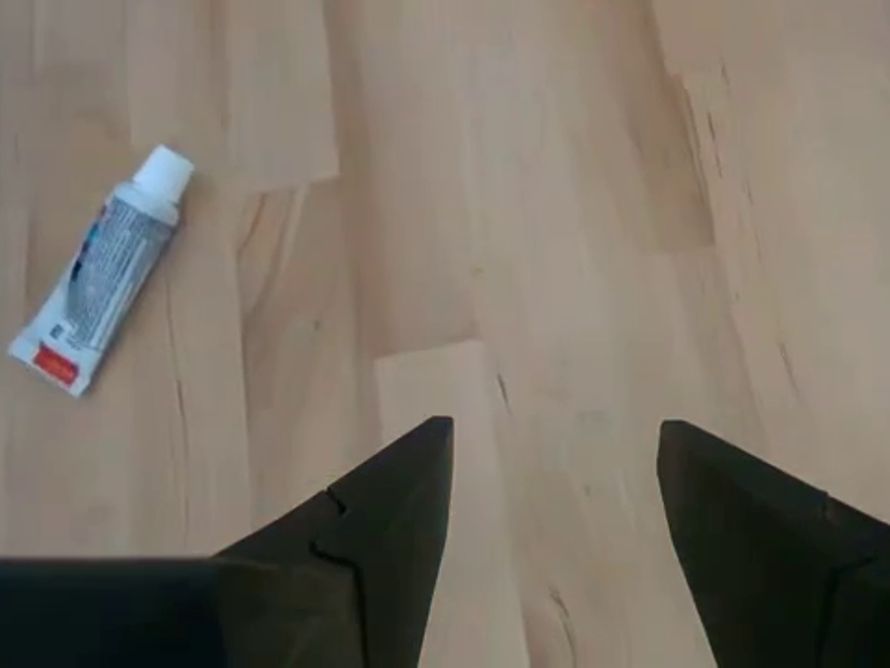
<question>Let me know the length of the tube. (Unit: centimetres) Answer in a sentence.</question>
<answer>I make the tube about 10.1 cm.</answer>
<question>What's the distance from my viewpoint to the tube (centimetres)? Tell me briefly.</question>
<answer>Roughly 23.0 cm from the viewpoint.</answer>
